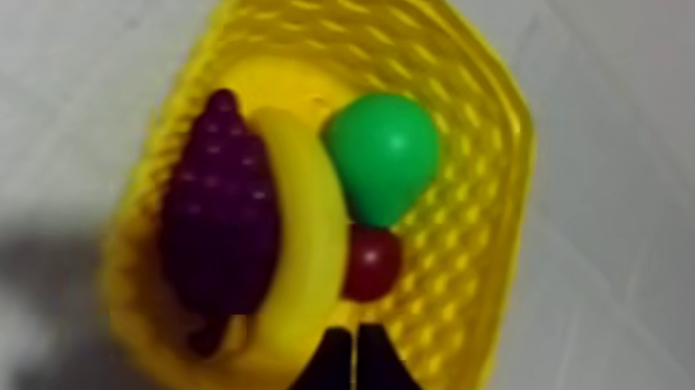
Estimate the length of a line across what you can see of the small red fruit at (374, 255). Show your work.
Actual span: about 4.0 cm
Opposite edges: (369, 301), (378, 230)
Apparent span = sqrt((378 - 369)^2 + (301 - 230)^2) = 72 px
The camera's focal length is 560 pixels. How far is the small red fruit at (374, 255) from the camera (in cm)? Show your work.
Distance = focal length * actual span / apparent span = 560 * 4.0 / 72 = 31.1 cm
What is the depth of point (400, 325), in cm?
30.3
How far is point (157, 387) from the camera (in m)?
0.26
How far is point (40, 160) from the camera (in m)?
0.24
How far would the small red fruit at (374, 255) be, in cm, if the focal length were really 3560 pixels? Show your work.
Distance = focal length * actual span / apparent span = 3560 * 4.0 / 72 = 197.8 cm
